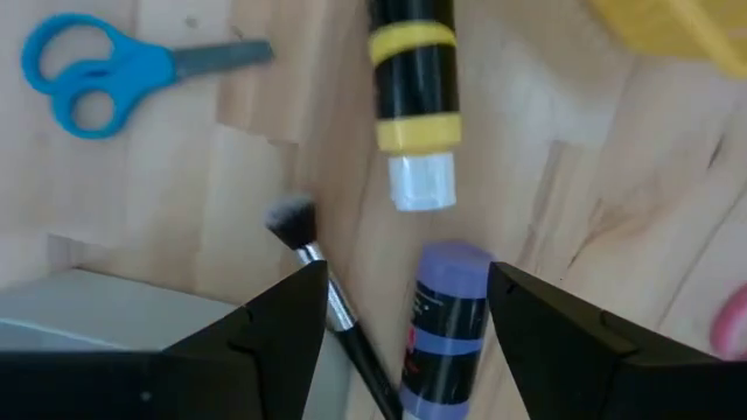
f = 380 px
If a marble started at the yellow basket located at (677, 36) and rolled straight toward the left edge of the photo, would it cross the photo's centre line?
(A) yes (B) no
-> A
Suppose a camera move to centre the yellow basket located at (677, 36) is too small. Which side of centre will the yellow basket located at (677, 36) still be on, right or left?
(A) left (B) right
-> B
